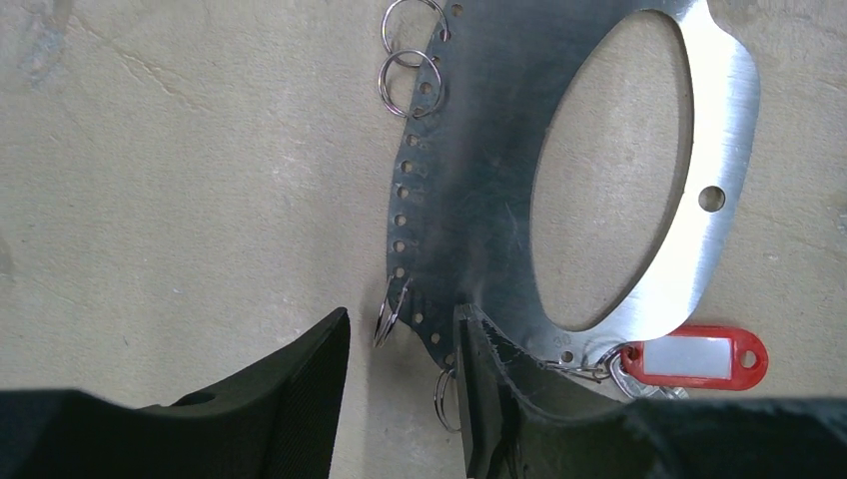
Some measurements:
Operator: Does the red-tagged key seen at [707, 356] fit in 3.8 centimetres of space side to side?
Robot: Yes.
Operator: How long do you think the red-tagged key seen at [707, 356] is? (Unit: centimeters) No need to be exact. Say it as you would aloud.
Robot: Five centimetres.
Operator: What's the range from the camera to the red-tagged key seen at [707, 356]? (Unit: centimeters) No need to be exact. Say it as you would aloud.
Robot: Fifteen centimetres.
